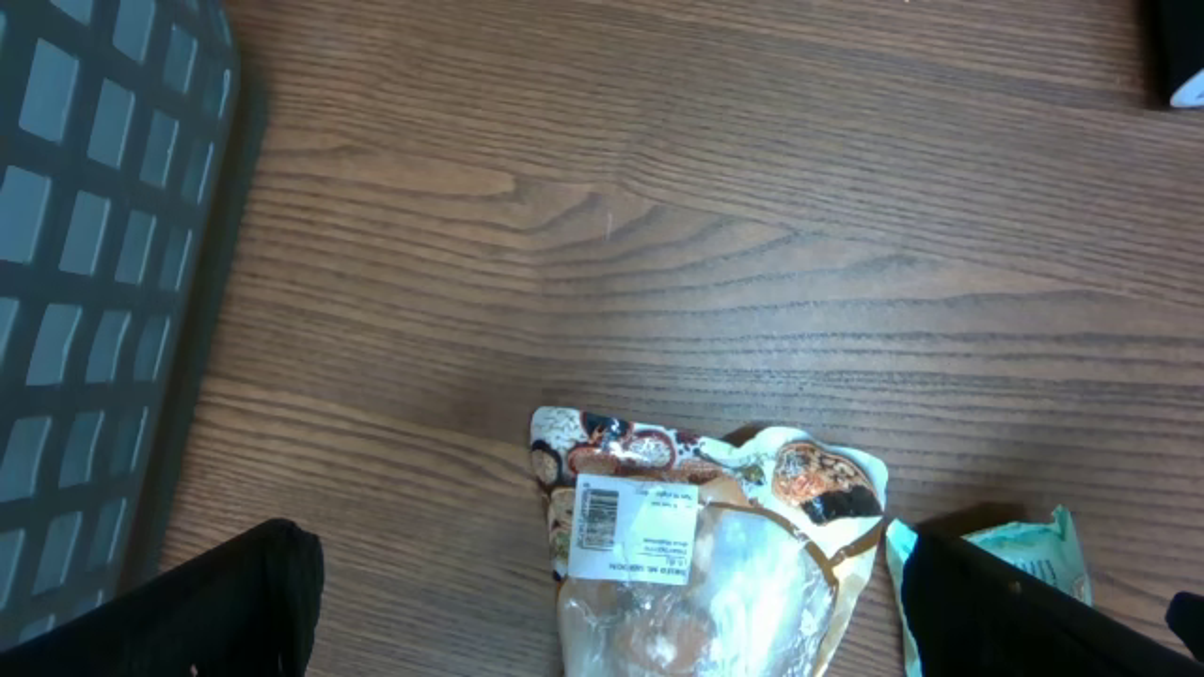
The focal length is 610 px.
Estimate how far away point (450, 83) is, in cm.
28.9
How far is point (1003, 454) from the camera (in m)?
0.266
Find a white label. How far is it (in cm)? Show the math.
Pixel: (633, 516)
Opposite edges: (574, 525), (692, 537)
Size in the image = √((692 - 574)² + (537 - 525)²) = 119 px
Actual size ≈ 4.6 cm
Depth = focal length · actual size / size in the image = 610 · 4.6 / 119 = 23.6 cm
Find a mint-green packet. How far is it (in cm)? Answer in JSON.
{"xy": [1039, 548], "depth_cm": 23.6}
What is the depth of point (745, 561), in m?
0.256
